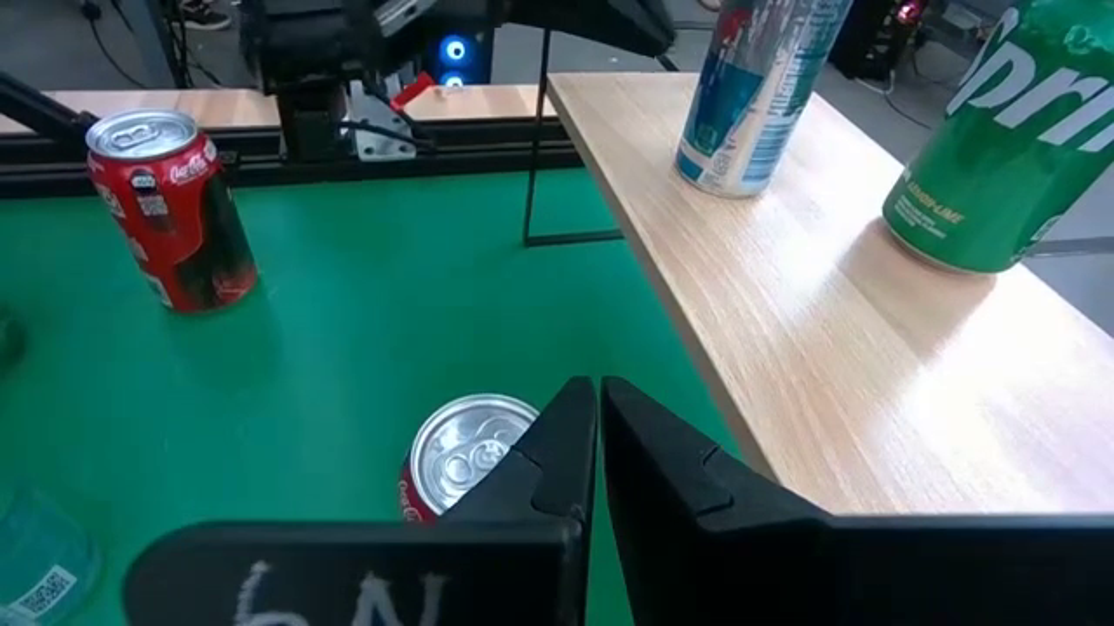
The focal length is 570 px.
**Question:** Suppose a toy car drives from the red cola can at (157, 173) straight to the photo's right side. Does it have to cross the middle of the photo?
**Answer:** Yes

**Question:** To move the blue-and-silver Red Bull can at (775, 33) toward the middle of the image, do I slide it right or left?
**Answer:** Left

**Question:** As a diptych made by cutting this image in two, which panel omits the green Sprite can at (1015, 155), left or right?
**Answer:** Left

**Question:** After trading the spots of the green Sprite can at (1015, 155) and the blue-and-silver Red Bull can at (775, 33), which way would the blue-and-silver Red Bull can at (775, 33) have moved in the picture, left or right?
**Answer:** Right

